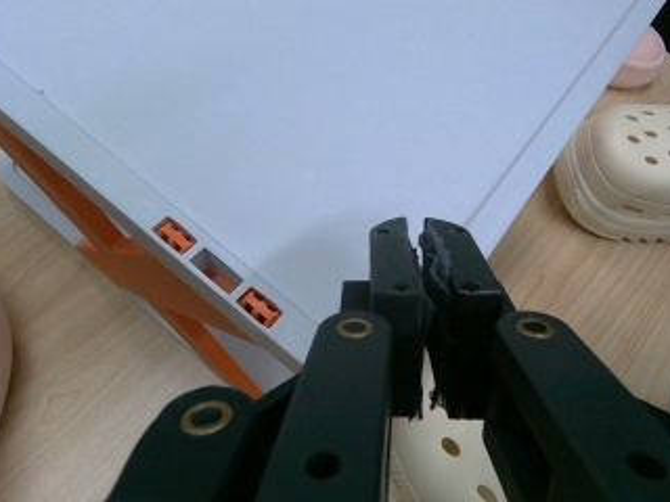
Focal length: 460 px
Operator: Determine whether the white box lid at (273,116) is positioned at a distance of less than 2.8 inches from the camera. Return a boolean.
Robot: False
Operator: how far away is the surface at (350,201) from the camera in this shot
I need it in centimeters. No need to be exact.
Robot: 12 centimeters
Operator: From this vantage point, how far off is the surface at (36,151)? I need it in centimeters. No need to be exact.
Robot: 11 centimeters
